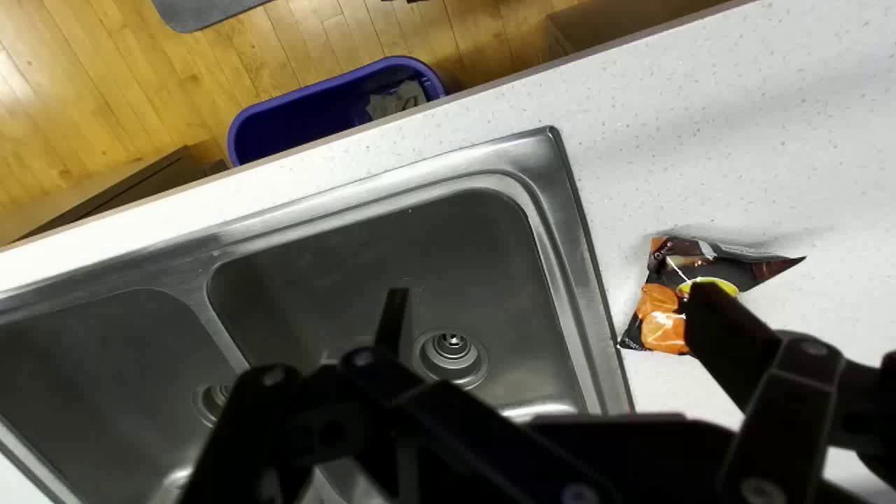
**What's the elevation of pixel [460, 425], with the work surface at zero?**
~37.0 centimeters.

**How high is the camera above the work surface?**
~43.2 centimeters.

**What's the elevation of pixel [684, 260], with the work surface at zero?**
~5.9 centimeters.

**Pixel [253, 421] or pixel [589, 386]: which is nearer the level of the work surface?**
Pixel [589, 386].

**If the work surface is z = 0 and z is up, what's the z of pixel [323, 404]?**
~35.6 centimeters.

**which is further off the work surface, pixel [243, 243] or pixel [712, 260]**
Pixel [712, 260].

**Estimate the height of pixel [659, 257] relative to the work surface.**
~4.9 centimeters.

